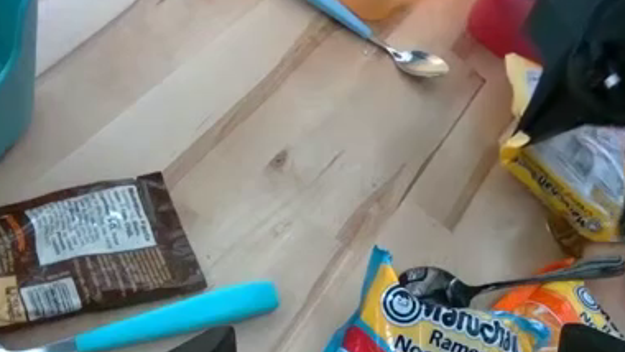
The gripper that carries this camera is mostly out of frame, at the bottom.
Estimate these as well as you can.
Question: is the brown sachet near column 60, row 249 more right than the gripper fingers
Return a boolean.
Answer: False

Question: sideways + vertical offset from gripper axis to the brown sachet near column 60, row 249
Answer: Left by 16.1 cm / down by 3.6 cm

